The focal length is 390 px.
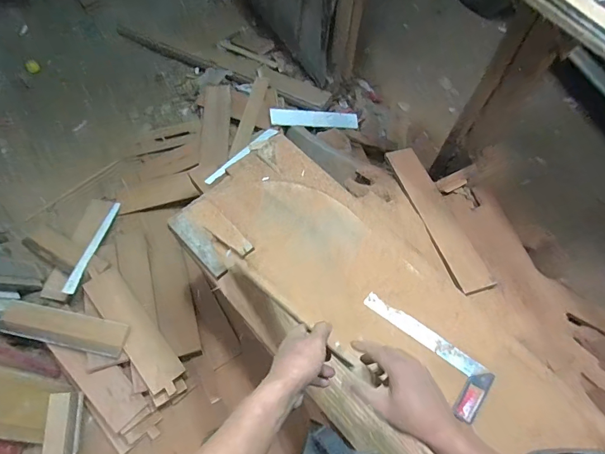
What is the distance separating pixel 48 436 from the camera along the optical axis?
50.31 inches

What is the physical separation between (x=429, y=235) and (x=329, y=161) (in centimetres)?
59.9

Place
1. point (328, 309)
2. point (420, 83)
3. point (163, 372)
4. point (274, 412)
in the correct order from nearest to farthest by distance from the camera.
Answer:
point (274, 412) → point (328, 309) → point (163, 372) → point (420, 83)

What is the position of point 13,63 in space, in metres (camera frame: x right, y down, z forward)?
(-1.520, -0.860, 2.079)

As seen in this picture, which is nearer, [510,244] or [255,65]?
[510,244]

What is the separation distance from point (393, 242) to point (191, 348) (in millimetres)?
845

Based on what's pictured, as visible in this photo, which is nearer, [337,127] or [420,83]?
[337,127]

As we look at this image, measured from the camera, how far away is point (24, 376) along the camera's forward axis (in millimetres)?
1245

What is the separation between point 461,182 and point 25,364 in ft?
4.957

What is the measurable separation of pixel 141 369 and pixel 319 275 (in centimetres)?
77.8

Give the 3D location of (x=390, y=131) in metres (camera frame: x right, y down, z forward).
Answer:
(0.497, -0.543, 2.228)

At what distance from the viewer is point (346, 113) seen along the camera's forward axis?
6.110 ft

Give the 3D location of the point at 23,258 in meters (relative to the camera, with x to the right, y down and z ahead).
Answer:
(-1.042, 0.117, 1.476)

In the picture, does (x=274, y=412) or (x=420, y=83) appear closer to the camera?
(x=274, y=412)

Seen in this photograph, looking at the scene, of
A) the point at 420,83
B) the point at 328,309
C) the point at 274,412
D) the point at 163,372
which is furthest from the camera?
the point at 420,83

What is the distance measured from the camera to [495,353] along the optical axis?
84.1 centimetres

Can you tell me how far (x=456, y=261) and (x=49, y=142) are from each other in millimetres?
1901

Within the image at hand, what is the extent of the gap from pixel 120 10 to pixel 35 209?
52.46 inches

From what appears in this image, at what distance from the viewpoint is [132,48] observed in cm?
222.2

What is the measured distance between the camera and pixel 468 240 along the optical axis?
108.3 centimetres

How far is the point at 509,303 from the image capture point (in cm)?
100.1

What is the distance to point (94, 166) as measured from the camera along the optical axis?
1.832m

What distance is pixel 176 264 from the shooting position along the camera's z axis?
1548mm
